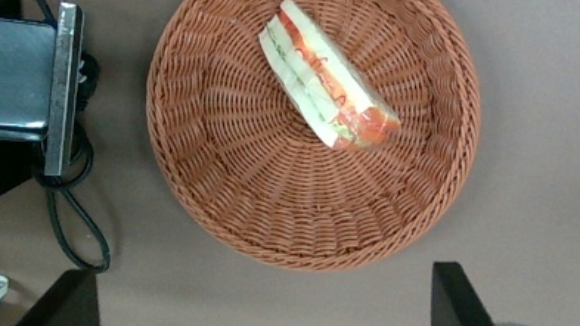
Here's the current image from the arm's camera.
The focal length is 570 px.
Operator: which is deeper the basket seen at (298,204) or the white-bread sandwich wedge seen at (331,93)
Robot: the basket
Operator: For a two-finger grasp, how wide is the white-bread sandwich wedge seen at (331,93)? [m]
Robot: 0.052 metres
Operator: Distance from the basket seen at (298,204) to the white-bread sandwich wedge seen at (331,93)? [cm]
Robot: 17.1 centimetres
